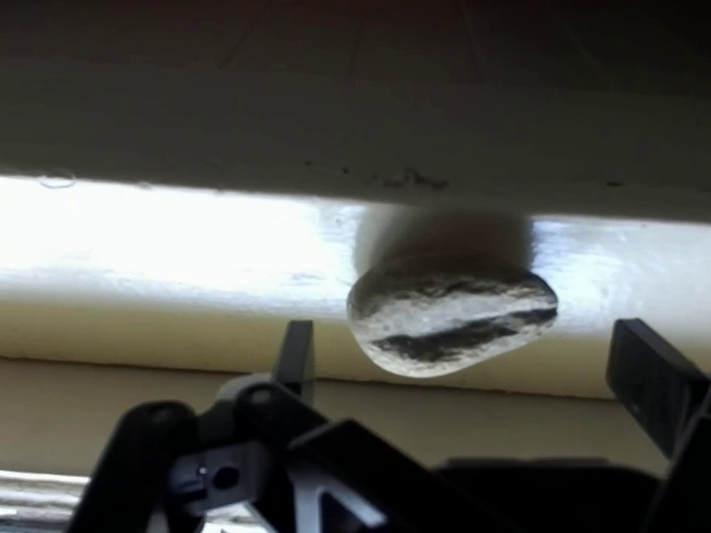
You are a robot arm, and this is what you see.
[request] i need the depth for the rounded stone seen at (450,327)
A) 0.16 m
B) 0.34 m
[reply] A) 0.16 m
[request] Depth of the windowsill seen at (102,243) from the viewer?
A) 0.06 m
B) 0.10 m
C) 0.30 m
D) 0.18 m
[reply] D) 0.18 m
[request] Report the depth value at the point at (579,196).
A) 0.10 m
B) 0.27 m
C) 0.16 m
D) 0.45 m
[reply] C) 0.16 m
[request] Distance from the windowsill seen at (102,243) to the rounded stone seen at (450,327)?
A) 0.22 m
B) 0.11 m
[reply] B) 0.11 m
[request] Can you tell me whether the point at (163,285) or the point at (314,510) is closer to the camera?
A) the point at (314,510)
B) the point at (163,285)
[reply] A) the point at (314,510)
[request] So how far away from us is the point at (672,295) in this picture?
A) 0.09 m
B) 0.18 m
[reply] B) 0.18 m
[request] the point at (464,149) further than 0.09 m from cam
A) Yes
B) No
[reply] A) Yes
